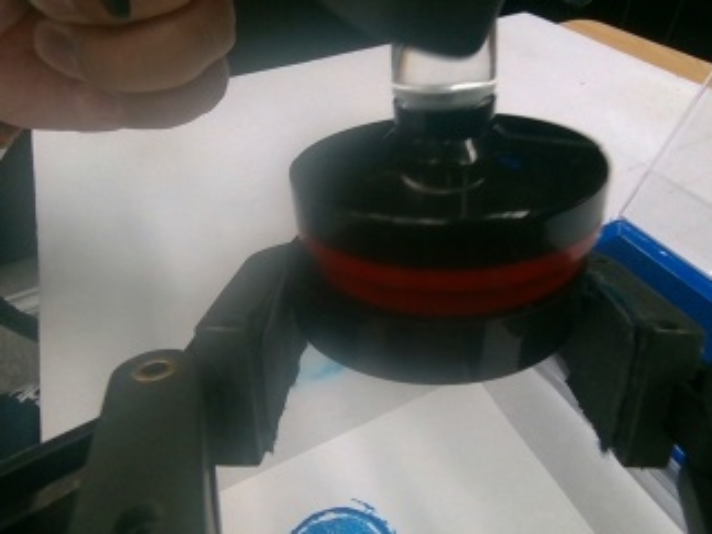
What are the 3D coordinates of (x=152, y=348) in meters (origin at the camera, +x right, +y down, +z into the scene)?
(-0.091, 0.036, 0.221)

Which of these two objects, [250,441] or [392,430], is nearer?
[250,441]

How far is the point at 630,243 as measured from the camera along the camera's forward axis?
228 mm

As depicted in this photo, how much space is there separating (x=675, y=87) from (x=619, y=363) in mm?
413

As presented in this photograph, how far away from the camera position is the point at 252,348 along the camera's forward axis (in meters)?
0.073

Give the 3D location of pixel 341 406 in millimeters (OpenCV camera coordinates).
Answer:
(-5, 56, 193)

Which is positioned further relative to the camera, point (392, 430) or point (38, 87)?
point (392, 430)

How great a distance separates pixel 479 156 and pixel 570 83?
375mm

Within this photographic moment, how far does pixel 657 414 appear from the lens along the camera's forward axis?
2.84 inches

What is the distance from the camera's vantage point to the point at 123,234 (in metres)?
0.279

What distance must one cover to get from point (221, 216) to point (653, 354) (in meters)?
0.253

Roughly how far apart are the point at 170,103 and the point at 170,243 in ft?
0.474

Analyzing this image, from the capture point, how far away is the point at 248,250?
0.264 metres

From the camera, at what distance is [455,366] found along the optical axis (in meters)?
0.078

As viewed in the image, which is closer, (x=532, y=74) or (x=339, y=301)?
(x=339, y=301)

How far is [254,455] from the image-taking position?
0.246 feet

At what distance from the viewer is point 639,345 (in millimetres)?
71

